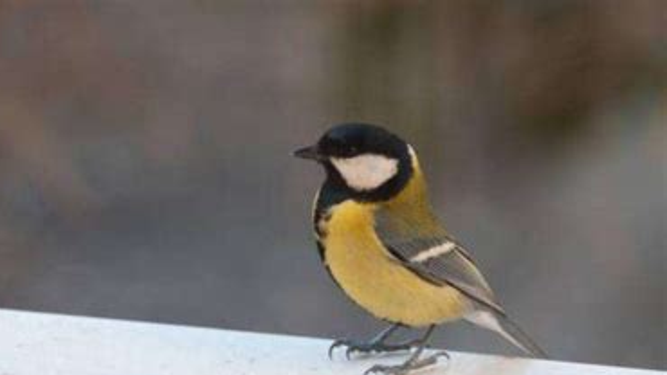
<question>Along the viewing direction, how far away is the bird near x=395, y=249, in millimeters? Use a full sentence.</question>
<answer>The bird near x=395, y=249 is at a depth of 783 mm.</answer>
